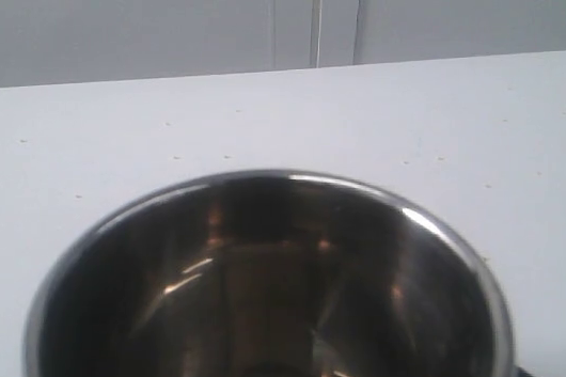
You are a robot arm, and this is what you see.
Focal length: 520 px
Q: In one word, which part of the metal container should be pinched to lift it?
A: Rim
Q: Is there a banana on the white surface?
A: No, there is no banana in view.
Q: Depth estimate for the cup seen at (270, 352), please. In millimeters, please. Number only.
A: 129
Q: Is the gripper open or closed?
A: The gripper's fingers can't be seen clearly enough to tell.
